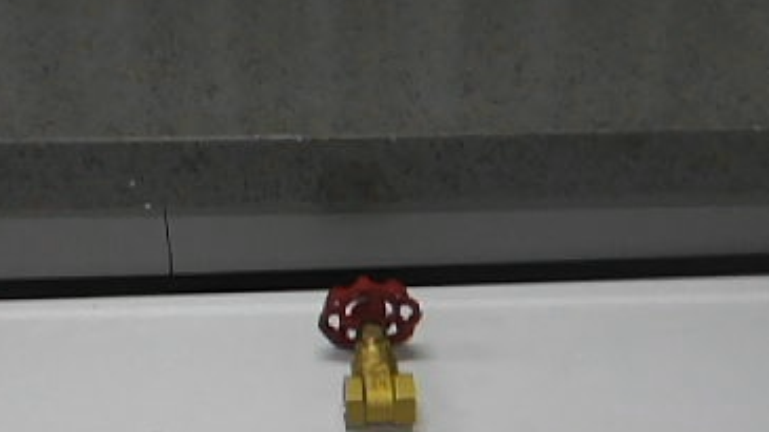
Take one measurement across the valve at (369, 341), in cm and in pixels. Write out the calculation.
Physical span: about 7.3 cm
Edge pixels: (369, 279), (369, 424)
Span in pixels = 424 - 279 = 145 px
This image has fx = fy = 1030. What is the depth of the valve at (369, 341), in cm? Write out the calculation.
Depth = focal length * physical span / span in pixels = 1030 * 7.3 / 145 = 51.9 cm
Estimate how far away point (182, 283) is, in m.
0.595
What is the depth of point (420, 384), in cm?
52.1
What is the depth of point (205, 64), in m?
0.598
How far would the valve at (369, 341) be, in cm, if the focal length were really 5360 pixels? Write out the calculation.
Depth = focal length * physical span / span in pixels = 5360 * 7.3 / 145 = 269.8 cm
